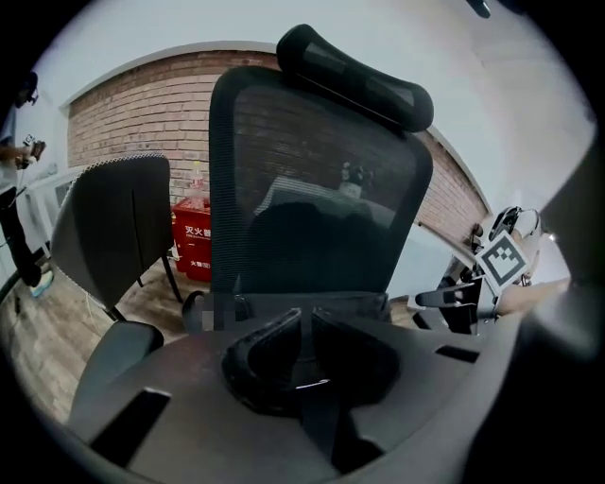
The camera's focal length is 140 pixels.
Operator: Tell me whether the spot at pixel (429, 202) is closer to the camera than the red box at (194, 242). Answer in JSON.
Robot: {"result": false}
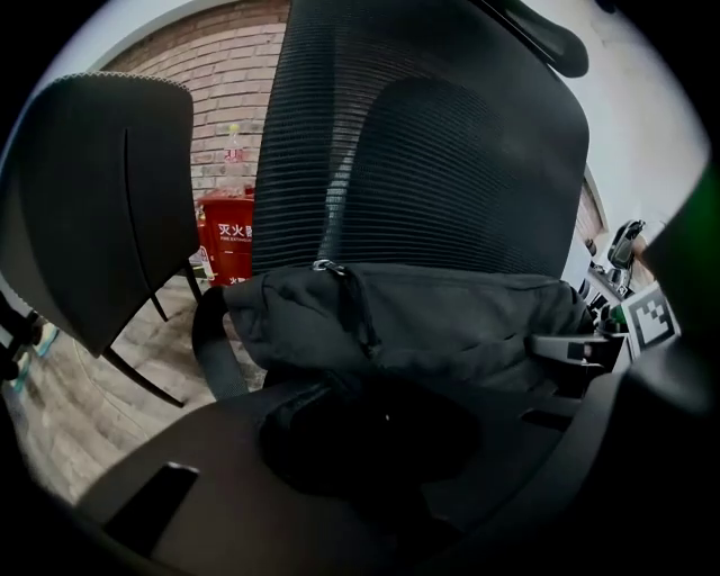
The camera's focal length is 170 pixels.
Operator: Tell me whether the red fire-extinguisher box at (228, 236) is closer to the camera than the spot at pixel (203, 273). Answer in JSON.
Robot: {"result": true}
